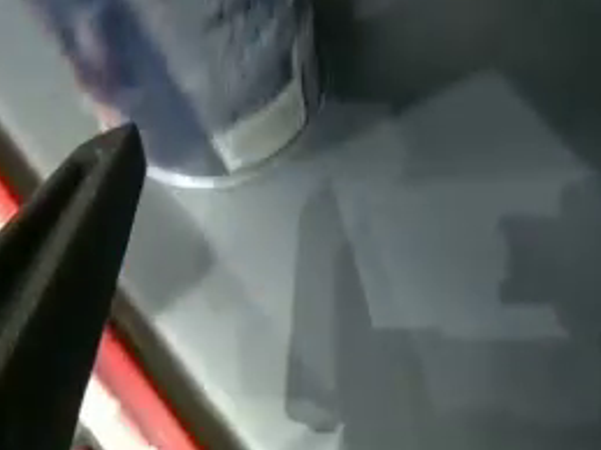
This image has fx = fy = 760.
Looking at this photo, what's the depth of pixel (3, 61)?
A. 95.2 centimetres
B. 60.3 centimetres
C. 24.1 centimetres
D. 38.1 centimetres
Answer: C
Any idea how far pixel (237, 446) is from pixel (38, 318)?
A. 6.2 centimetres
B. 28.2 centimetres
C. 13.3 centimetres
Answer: C
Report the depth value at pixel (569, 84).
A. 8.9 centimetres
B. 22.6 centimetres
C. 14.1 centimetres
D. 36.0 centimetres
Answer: B
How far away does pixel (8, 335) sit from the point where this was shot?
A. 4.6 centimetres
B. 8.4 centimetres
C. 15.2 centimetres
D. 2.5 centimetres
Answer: B
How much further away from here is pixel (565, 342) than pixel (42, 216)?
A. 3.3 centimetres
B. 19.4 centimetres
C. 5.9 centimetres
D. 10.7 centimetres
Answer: D
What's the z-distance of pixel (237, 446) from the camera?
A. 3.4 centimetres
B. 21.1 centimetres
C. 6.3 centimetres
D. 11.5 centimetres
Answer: B
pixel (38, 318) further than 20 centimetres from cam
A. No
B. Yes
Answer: A
